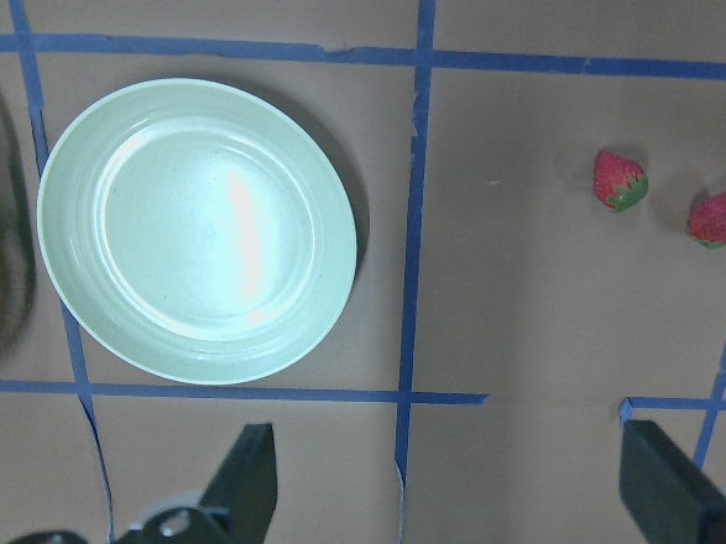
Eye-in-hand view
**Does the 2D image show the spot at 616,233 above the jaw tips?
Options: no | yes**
yes

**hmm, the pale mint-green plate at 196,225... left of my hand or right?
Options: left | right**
left

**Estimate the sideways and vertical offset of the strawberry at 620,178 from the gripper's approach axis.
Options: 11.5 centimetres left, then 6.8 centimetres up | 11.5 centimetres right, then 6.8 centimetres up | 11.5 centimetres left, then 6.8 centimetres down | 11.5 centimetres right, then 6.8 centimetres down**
11.5 centimetres right, then 6.8 centimetres up

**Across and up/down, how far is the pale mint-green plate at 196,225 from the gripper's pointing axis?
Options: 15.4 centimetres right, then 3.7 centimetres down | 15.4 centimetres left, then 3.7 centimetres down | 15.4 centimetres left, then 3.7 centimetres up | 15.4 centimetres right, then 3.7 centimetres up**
15.4 centimetres left, then 3.7 centimetres up

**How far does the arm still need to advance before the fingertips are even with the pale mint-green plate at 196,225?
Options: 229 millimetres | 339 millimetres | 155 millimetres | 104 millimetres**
229 millimetres

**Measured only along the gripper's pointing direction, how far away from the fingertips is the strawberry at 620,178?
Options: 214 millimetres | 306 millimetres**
214 millimetres

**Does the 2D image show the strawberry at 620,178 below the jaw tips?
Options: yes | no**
no

